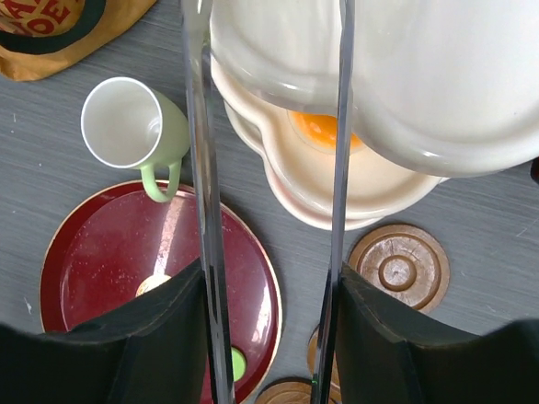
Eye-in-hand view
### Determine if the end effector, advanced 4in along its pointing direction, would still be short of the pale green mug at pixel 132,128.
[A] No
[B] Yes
B

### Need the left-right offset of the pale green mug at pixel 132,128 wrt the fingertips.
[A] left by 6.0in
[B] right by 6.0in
A

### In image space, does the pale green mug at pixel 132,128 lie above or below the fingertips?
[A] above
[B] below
A

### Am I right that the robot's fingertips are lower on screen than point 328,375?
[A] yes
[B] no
B

